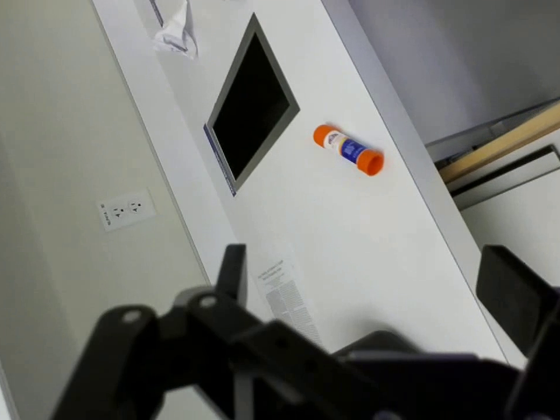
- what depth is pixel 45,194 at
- Roughly 0.929 m from the viewpoint.
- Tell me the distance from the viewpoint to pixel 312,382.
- Somewhere near 0.080 m.
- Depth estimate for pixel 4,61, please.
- It's roughly 1.037 m from the lens.
